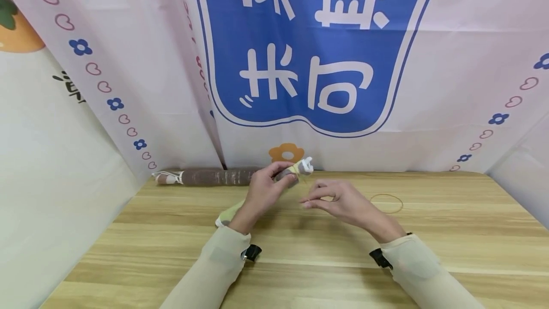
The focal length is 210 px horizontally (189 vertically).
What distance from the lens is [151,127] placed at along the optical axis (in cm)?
56.4

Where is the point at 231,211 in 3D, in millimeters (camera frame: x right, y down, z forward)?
(-114, 144, 474)

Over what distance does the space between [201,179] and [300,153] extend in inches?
11.61

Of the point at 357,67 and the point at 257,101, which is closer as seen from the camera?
the point at 357,67

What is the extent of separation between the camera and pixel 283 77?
446 mm

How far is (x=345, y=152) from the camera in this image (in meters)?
0.545

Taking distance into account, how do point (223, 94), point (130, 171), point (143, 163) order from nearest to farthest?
1. point (223, 94)
2. point (130, 171)
3. point (143, 163)

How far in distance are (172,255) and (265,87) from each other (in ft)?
1.467

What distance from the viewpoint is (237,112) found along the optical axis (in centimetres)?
49.1

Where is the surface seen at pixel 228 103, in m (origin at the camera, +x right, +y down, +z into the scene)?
(-0.120, -0.132, 0.474)

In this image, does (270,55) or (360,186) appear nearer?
(270,55)

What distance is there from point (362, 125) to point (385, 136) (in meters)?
0.072

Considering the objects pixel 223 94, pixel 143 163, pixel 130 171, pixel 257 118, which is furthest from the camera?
pixel 143 163

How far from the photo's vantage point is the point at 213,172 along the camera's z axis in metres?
0.587

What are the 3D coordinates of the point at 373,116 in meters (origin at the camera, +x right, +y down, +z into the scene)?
(0.203, -0.093, 0.455)

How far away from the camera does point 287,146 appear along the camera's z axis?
58.0cm

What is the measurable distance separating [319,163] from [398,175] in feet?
0.768

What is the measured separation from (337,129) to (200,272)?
0.411 metres

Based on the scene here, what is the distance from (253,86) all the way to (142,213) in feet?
1.505

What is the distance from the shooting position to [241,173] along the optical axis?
1.924ft

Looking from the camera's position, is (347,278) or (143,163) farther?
(143,163)

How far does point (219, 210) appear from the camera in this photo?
53.5 cm

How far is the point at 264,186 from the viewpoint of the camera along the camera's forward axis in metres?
0.389
